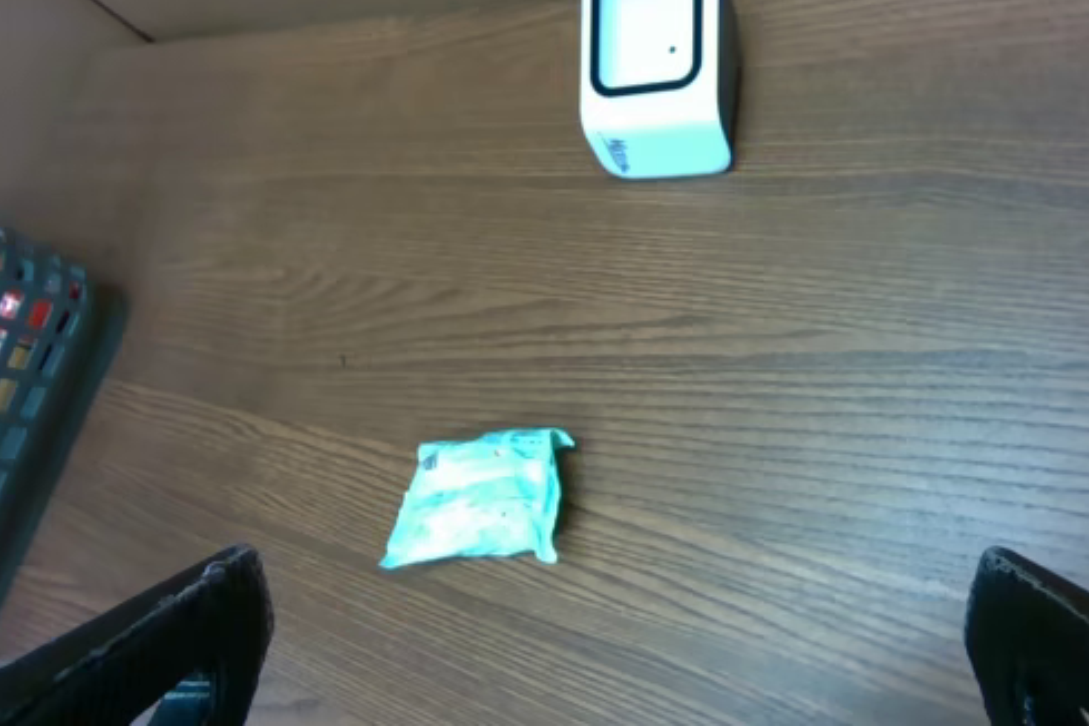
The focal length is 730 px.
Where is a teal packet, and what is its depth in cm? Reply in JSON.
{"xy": [484, 491], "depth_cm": 42.6}
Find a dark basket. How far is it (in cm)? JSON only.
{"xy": [14, 321], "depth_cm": 58.6}
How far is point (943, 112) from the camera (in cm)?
42.1
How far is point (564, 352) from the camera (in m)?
0.469
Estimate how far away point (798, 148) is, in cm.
45.1
